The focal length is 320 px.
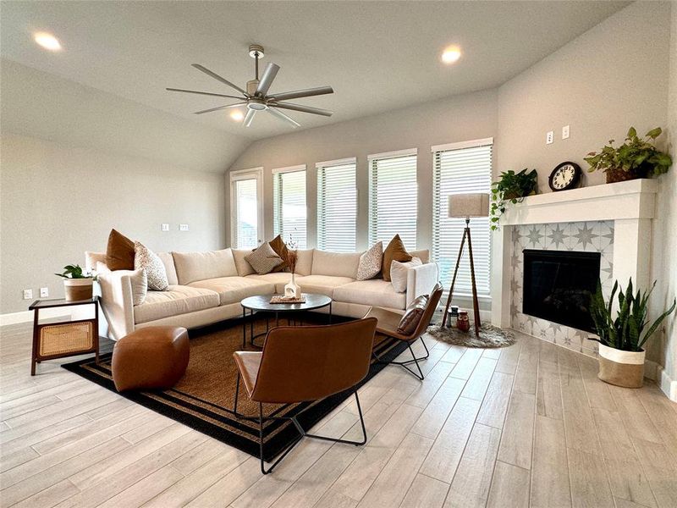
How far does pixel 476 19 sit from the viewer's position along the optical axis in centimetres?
276

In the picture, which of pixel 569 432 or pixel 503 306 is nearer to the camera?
pixel 569 432

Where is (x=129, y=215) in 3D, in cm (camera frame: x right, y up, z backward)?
(-341, 63, -523)

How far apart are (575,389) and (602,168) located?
1.90m

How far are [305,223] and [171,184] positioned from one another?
2.55 metres

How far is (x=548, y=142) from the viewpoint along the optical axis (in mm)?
3381

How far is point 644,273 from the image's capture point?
8.41 ft

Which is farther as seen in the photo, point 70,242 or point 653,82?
point 70,242

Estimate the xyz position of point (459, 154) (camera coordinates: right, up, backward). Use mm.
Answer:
(1655, 1355, -4375)

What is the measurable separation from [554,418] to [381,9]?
3230mm

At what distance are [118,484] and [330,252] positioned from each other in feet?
12.6

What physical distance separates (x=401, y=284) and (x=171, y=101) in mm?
3995

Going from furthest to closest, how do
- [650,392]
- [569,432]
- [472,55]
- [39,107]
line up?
[39,107] → [472,55] → [650,392] → [569,432]

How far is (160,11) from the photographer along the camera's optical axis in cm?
265

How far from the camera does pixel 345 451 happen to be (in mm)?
1691

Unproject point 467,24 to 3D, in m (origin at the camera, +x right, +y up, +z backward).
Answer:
(1.13, 2.01, -2.81)

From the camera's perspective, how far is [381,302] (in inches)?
148

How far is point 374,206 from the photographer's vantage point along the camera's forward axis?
5094mm

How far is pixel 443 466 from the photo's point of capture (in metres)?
1.58

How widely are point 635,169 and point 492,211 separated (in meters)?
1.47

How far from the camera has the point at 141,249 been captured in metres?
3.51

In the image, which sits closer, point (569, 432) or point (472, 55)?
point (569, 432)

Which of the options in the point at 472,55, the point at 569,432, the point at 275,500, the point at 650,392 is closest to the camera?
the point at 275,500
